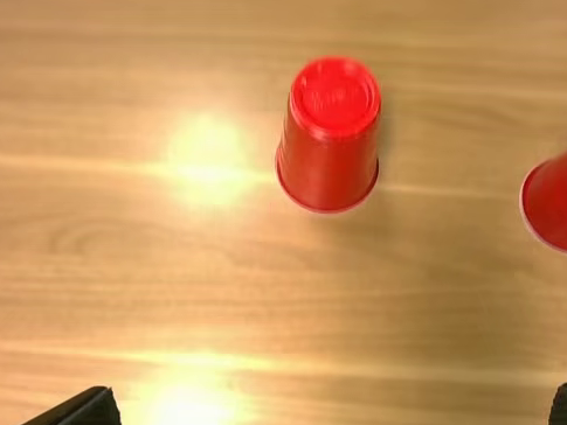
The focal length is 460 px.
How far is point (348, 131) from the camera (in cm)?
30.3
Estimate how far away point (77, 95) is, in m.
0.41
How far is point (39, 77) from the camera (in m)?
0.41
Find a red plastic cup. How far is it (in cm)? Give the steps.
Location: (325, 158)
Endpoints: (283, 133), (376, 136)
Apparent size = sqrt((376 - 283)^2 + (136 - 133)^2) = 93 px
True size: about 6.8 cm
Depth = focal length * true size / apparent size = 460 * 6.8 / 93 = 33.6 cm
